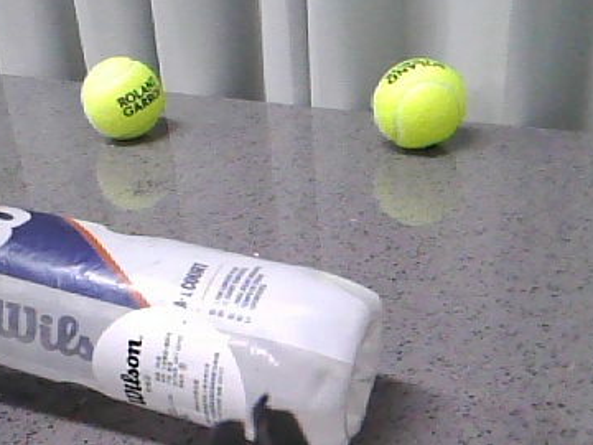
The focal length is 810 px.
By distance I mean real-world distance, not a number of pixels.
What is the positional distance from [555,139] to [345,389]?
0.412 metres

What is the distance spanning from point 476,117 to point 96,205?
1.050ft

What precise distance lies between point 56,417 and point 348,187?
0.924ft

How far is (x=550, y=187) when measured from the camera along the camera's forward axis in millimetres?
559

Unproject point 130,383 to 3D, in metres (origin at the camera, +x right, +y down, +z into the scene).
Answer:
(-0.064, 0.063, 0.310)

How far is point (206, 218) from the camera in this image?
543 mm

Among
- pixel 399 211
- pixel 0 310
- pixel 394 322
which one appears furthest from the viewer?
pixel 399 211

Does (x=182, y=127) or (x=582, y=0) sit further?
(x=182, y=127)

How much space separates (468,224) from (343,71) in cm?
24.3

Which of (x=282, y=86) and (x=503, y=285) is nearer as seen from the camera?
(x=503, y=285)

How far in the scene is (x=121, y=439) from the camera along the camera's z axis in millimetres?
350

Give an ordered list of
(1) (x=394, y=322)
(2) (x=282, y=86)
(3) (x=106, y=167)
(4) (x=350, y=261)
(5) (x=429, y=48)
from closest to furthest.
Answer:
(1) (x=394, y=322) → (4) (x=350, y=261) → (3) (x=106, y=167) → (5) (x=429, y=48) → (2) (x=282, y=86)

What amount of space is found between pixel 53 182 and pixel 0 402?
26.7 centimetres

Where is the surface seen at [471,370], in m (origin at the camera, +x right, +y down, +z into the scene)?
(0.082, 0.069, 0.385)

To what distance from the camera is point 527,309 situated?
16.92 inches

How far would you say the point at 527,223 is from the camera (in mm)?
515

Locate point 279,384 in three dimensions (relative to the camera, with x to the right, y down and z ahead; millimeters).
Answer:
(-6, 57, 283)

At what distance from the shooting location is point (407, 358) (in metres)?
0.394

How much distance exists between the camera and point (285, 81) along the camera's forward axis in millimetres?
737

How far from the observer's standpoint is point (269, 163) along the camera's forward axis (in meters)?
0.623

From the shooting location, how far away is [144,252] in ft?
1.068

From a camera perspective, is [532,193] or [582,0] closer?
[532,193]

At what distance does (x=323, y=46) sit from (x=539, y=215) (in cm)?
26.7
